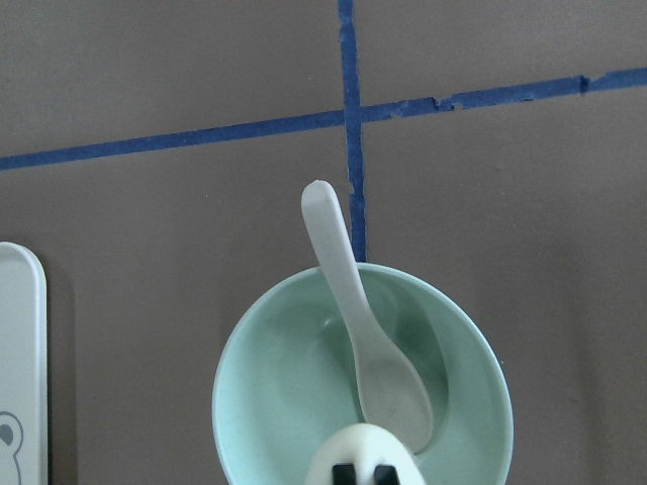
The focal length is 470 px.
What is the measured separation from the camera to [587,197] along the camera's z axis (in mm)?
248

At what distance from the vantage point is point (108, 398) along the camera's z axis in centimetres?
31.0

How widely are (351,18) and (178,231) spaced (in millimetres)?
175

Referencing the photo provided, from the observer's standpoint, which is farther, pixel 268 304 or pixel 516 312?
pixel 516 312

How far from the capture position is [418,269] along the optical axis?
267mm

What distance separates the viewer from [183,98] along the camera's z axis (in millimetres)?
316

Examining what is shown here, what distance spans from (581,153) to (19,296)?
1.228ft

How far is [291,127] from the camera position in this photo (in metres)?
0.29

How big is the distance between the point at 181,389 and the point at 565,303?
0.761 ft

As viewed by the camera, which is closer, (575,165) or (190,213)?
(575,165)

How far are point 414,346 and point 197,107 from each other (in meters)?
0.21

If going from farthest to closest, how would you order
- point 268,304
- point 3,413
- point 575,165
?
point 3,413, point 575,165, point 268,304

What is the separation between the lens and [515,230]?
255mm

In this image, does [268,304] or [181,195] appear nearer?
[268,304]

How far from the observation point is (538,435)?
0.24 meters

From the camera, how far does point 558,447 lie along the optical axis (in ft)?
0.79

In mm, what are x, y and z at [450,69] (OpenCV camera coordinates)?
(73, -100, 272)

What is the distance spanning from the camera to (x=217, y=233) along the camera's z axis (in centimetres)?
30.1

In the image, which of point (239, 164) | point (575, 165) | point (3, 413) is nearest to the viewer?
point (575, 165)

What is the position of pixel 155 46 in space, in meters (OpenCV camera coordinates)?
(-0.118, -0.136, 0.326)

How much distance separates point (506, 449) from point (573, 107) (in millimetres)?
180

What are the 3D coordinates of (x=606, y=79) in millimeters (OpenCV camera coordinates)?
(151, -87, 251)

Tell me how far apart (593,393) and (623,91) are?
16.0 cm
